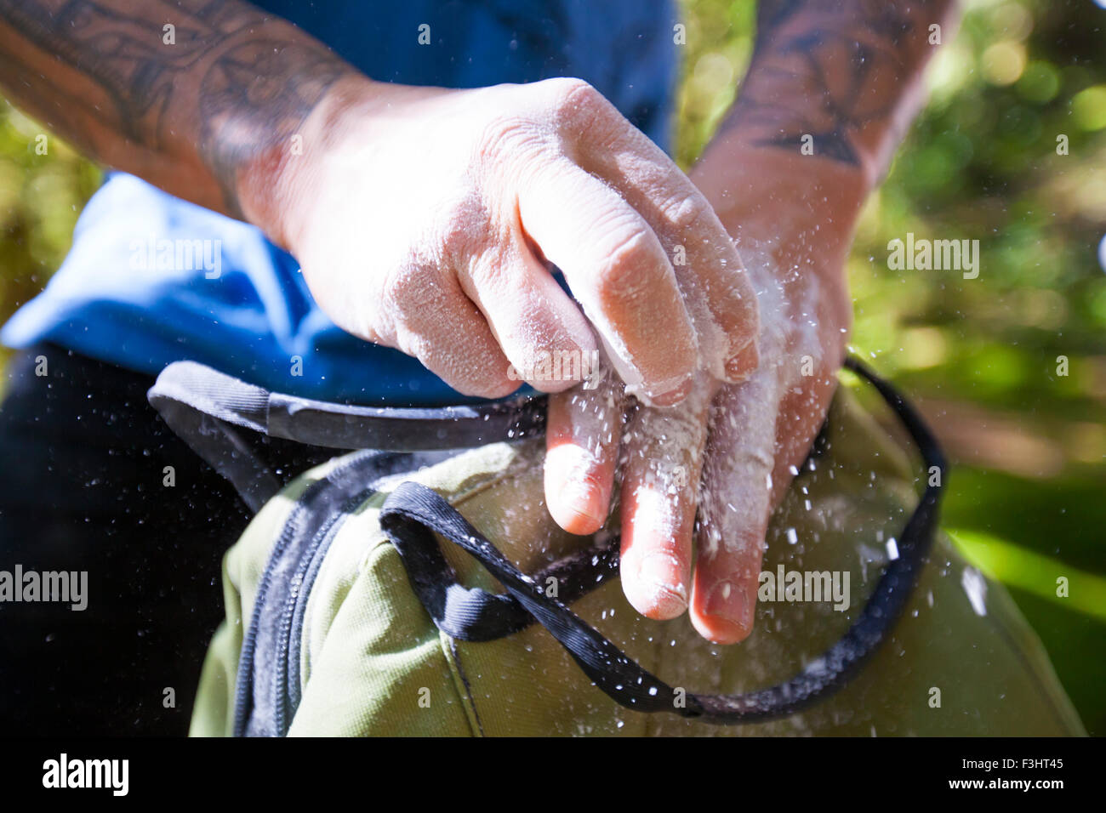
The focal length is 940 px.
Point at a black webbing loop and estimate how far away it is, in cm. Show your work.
Position in the image: (596, 650)
Edge pixels: (415, 592), (906, 596)
Size in pixels = √((906 - 415)² + (596 - 592)²) = 491 px
Actual size ≈ 17.0 cm
Depth = focal length × actual size / size in pixels = 940 × 17.0 / 491 = 32.5 cm
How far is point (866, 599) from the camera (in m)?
0.378
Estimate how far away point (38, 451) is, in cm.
44.3
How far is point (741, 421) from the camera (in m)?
0.376
